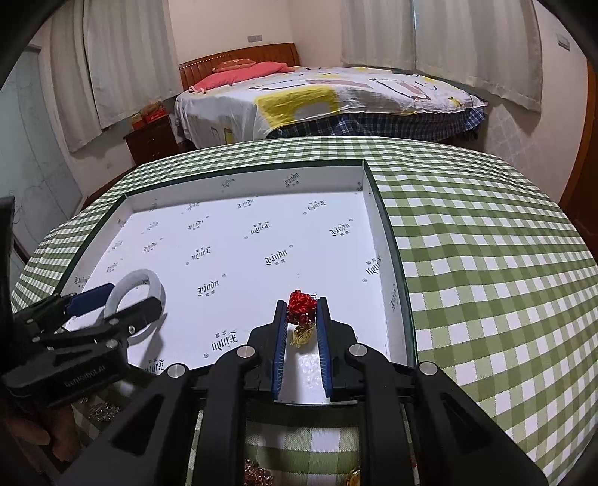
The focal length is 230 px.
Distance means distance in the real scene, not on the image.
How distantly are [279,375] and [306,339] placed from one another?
0.178 ft

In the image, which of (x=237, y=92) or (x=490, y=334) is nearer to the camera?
(x=490, y=334)

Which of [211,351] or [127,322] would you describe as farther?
[211,351]

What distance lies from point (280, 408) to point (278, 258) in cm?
11.2

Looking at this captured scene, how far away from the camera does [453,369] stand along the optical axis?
4.08 inches

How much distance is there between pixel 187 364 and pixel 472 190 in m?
0.347

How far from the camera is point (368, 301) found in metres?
0.145

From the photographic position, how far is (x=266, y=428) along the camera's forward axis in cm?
9.7

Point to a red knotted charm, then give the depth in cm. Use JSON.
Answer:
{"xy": [301, 307], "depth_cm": 11.2}

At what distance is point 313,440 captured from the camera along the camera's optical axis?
0.090 metres

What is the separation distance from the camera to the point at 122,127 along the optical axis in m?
1.506

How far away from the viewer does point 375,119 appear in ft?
1.940

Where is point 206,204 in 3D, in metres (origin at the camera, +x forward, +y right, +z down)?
(0.251, -0.113, -0.054)

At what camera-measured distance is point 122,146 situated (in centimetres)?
163.4

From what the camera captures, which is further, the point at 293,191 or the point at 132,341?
the point at 293,191

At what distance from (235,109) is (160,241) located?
1.537ft

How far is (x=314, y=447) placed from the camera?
8.7 cm

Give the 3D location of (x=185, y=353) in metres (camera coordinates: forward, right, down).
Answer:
(0.129, -0.079, 0.070)
